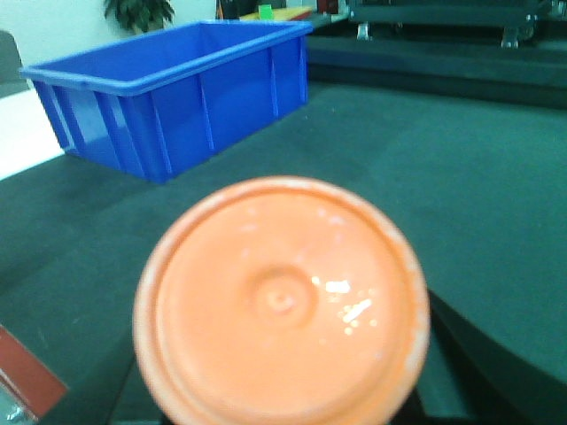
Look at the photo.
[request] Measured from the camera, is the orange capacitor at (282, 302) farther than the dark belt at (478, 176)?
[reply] Nope
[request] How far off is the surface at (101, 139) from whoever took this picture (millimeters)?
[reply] 767 millimeters.
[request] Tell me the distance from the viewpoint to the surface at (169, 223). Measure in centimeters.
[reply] I'd say 62 centimeters.
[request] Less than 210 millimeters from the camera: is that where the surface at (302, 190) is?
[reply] Yep
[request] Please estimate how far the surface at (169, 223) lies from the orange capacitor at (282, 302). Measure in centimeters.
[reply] Around 56 centimeters, point to point.
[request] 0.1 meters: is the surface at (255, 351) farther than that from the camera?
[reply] Nope
